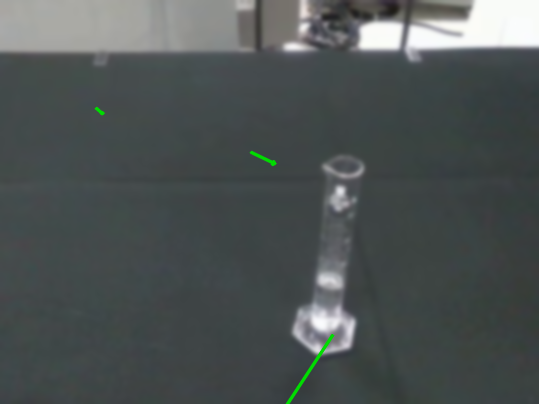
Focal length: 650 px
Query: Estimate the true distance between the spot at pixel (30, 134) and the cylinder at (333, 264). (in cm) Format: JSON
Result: {"value_cm": 50.9}
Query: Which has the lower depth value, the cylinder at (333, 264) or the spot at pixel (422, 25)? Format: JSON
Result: {"value": "cylinder at (333, 264)"}
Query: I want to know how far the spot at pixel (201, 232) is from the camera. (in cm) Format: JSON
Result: {"value_cm": 73.1}
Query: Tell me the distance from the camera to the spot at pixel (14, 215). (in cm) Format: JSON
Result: {"value_cm": 74.4}
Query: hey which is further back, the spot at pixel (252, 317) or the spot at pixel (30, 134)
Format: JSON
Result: {"value": "spot at pixel (30, 134)"}
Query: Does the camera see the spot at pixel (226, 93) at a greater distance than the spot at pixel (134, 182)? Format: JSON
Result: {"value": true}
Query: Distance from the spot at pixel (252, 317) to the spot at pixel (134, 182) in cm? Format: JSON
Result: {"value_cm": 25.9}
